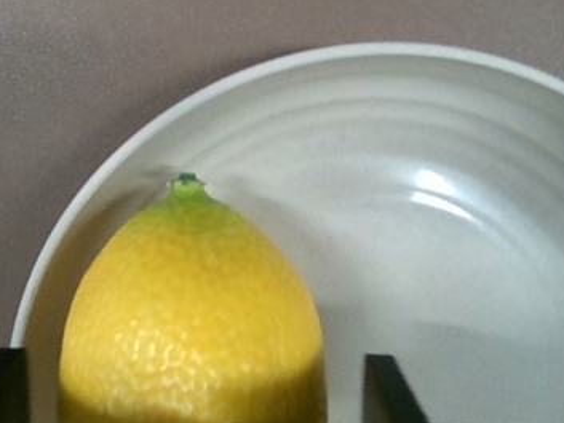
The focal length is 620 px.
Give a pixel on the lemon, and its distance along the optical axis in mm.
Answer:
[190, 339], 123 mm

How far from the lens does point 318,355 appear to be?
143mm

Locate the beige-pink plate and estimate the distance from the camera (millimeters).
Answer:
[486,291], 181 millimeters

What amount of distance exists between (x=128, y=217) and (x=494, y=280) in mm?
103

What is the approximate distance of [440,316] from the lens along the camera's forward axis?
0.182m

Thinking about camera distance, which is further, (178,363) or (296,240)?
(296,240)

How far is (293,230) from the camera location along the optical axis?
175 mm

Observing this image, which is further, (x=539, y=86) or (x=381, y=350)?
(x=381, y=350)

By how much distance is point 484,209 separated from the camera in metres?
0.175

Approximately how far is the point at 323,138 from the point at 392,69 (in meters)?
0.026

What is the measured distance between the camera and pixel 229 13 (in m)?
0.170

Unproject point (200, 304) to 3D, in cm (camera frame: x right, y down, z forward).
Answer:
(-1.7, 1.9, 12.7)

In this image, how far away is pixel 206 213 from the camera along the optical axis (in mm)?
145

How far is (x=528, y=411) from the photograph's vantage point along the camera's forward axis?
0.188 metres

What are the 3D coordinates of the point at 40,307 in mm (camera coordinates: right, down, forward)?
(-63, 25, 159)

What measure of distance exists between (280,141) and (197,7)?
0.045 meters

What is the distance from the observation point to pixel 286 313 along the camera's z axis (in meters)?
0.135

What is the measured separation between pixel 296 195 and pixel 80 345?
7.1 cm

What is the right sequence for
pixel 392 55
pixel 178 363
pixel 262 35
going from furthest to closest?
pixel 262 35
pixel 392 55
pixel 178 363
